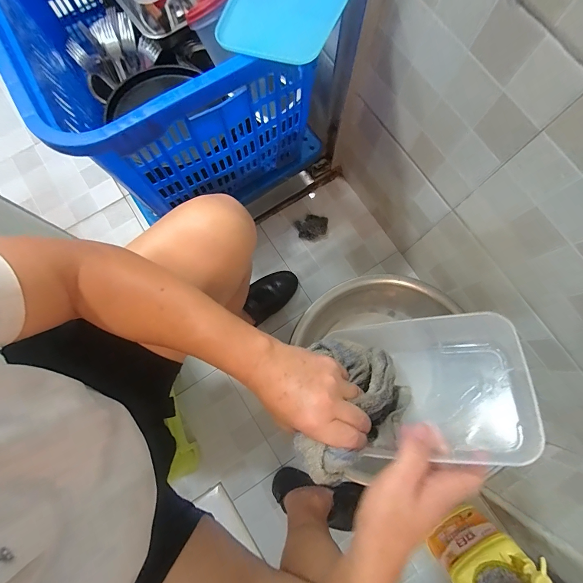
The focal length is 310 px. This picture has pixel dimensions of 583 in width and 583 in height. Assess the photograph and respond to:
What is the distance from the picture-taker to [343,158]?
33.08 inches

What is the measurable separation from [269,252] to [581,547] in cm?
85.5

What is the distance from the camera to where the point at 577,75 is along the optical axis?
34.1 centimetres

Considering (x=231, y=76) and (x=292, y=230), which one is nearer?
(x=231, y=76)

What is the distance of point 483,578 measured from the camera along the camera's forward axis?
566 mm

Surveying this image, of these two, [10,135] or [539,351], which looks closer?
[539,351]

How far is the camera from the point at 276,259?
87.1cm

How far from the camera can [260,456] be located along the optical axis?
2.612ft

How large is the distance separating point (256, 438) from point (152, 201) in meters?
0.617

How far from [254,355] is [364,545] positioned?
200 millimetres

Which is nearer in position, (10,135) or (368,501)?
(368,501)

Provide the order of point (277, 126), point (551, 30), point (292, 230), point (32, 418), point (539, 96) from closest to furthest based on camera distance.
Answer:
point (32, 418) < point (551, 30) < point (539, 96) < point (277, 126) < point (292, 230)

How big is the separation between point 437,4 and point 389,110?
18.9cm

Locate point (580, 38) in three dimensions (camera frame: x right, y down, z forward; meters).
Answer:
(0.300, -0.263, 0.322)

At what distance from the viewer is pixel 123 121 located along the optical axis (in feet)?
1.264

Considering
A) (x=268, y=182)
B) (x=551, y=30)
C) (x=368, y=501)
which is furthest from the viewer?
(x=268, y=182)

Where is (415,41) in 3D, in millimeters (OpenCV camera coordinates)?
(196, -396, 490)

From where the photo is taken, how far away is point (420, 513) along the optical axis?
0.275 m

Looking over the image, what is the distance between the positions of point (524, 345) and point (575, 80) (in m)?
0.473

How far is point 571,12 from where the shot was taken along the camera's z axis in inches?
12.46

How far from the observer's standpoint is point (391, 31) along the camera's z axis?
0.510 meters

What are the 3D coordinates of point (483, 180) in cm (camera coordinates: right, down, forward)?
(32.1, -18.6, 51.9)

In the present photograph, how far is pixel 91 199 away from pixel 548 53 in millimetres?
1054
